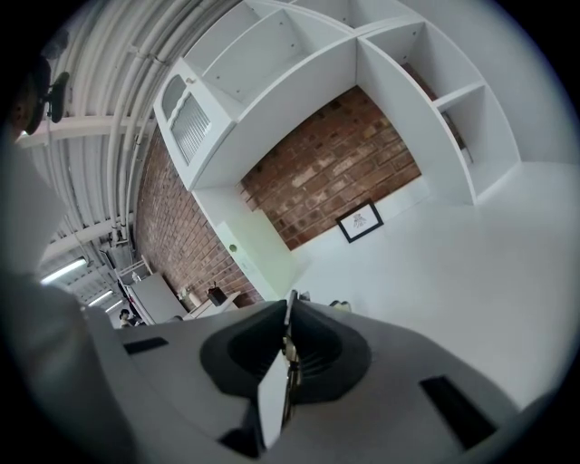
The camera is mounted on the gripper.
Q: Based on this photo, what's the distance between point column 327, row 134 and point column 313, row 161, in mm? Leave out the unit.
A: 134
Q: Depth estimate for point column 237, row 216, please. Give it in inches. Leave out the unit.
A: 22.0
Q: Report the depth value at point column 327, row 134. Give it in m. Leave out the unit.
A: 0.495
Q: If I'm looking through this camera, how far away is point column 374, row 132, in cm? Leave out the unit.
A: 43.4
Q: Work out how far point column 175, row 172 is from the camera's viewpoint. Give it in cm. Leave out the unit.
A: 85.8
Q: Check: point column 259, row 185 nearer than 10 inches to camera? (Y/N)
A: N
